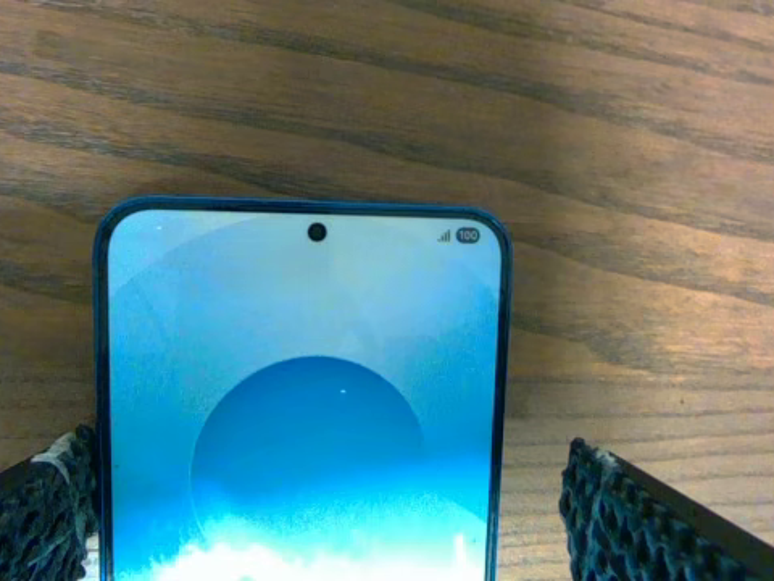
- Can you tell me how I should move the hand, sideways, vertically and forward or back, to get to the phone located at 303,317?
- 0.005 m to the left, 0.027 m up, 0.010 m forward
